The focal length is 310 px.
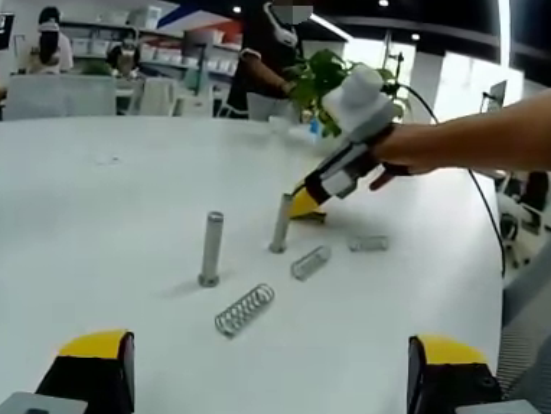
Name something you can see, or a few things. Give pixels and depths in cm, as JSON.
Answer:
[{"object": "pins", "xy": [209, 250], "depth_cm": 21.7}, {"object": "spring", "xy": [244, 309], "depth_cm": 20.0}]

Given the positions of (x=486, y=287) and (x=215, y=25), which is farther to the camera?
(x=215, y=25)

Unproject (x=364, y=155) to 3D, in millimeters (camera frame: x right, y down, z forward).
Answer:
(97, -56, 321)

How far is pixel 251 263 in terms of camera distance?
0.271 meters

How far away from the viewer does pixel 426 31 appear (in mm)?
4155

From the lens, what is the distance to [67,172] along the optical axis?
381 mm

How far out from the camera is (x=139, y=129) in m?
0.808

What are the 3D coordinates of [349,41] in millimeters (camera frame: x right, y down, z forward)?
(1434, -3189, 5152)

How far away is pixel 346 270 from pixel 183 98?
120.31 inches

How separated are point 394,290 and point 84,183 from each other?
1.303 ft

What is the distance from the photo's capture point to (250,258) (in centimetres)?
27.7

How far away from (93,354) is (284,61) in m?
1.591

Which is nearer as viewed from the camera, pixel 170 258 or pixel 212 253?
pixel 212 253

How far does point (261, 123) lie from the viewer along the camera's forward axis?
4.583ft

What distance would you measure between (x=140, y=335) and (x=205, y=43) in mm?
4312

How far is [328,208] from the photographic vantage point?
45.4 centimetres

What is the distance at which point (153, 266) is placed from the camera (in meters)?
0.234

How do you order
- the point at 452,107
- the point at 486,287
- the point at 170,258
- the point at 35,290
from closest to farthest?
the point at 35,290 → the point at 170,258 → the point at 486,287 → the point at 452,107
